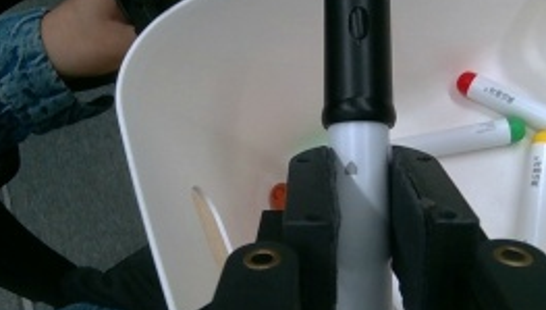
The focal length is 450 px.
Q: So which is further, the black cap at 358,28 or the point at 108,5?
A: The point at 108,5
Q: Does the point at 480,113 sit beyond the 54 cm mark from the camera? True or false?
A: False
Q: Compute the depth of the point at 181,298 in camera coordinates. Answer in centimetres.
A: 12.9 cm
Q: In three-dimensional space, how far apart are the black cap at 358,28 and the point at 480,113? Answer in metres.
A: 0.189 m
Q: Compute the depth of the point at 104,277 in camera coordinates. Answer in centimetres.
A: 41.1 cm
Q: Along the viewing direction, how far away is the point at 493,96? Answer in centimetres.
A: 25.0 cm
